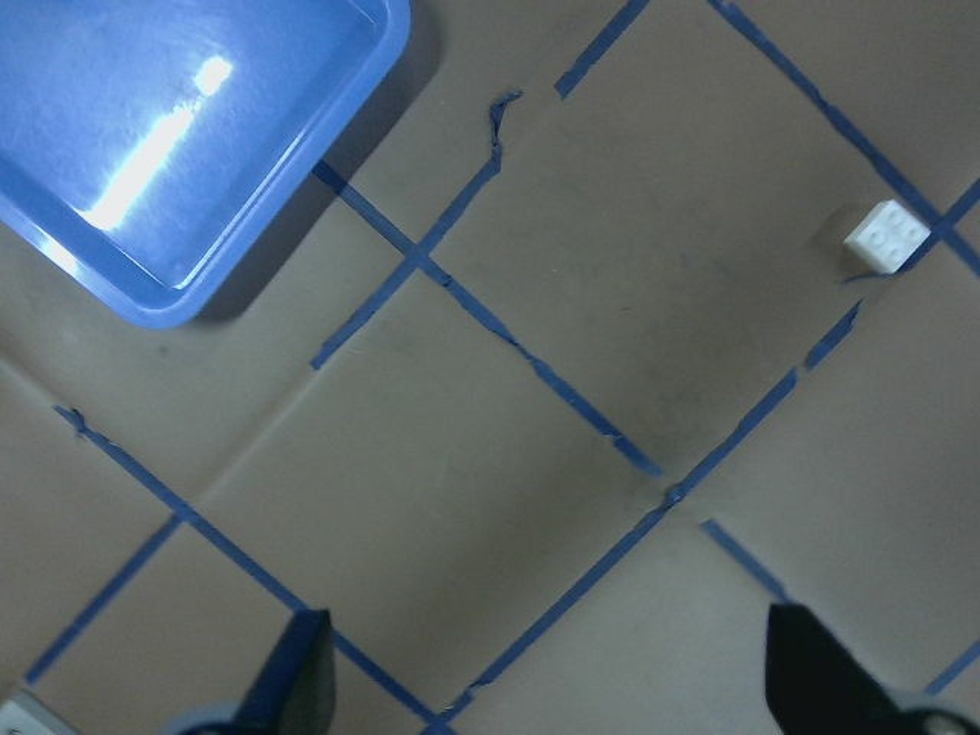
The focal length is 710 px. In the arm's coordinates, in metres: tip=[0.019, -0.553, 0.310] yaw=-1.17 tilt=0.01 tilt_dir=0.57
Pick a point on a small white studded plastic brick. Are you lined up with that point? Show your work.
Small white studded plastic brick: pixel (890, 233)
Spot straight below the gripper: (513, 406)
Offset right in the picture ≈ 0.229 m
Offset up in the picture ≈ 0.105 m
Picture right, in the arm's axes = (cos(yaw), sin(yaw)) = (cos(-1.17), sin(-1.17)) = (0.390, -0.921)
Picture up, in the arm's axes = (-sin(yaw), cos(yaw)) = (0.921, 0.390)
Move = offset right × picture right + offset up × picture up = 0.229 × (0.390, -0.921) + 0.105 × (0.921, 0.390) = (0.186, -0.170) m
Target = tip + move = (0.019, -0.553) + (0.186, -0.170) = (0.205, -0.723) m
Distance to move = √(0.186² + (-0.170)²) = 0.252 m
Lined up (within 0.02 m)? 0.252 ≥ 0.02, so no
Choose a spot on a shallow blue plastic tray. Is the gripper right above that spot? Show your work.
Shallow blue plastic tray: pixel (164, 123)
Spot straight below the gripper: (513, 406)
Offset right in the picture ≈ -0.218 m
Offset up in the picture ≈ 0.189 m
Picture right, in the arm's axes = (cos(yaw), sin(yaw)) = (cos(-1.17), sin(-1.17)) = (0.390, -0.921)
Picture up, in the arm's axes = (-sin(yaw), cos(yaw)) = (0.921, 0.390)
Move = offset right × picture right + offset up × picture up = -0.218 × (0.390, -0.921) + 0.189 × (0.921, 0.390) = (0.089, 0.274) m
Target = tip + move = (0.019, -0.553) + (0.089, 0.274) = (0.108, -0.279) m
Distance to move = √(0.089² + 0.274²) = 0.288 m
Lined up (within 0.02 m)? 0.288 ≥ 0.02, so no
